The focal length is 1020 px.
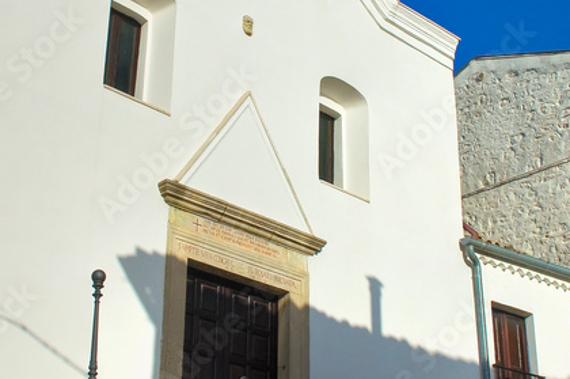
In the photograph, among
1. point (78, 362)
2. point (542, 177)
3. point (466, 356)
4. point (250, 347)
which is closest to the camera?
point (78, 362)

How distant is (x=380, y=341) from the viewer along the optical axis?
11.8 m

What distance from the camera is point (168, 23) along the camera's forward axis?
1086 cm

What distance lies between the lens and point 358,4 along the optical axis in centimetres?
1353

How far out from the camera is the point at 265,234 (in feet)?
35.5

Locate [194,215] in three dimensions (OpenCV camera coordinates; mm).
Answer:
(-897, 253, 10238)

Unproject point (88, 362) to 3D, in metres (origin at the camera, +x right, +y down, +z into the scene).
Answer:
(-1.69, 1.48, 8.94)

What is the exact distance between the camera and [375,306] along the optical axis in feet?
39.1

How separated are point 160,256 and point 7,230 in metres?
1.63

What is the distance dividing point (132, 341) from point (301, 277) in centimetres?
250

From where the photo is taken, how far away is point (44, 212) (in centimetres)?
894

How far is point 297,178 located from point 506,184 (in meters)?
6.58

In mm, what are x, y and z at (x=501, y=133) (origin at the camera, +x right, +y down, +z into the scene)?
(3712, -957, 17459)

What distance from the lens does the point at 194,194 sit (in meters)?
10.1

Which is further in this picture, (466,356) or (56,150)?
(466,356)

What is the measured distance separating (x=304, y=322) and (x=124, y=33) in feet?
11.8

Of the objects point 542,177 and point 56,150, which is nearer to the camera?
point 56,150

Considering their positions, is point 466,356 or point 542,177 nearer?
point 466,356

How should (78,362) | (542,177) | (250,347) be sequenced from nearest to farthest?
1. (78,362)
2. (250,347)
3. (542,177)

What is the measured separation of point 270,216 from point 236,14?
7.78ft

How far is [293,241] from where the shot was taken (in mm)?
11096

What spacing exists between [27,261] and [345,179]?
5108 mm

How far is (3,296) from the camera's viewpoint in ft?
27.6
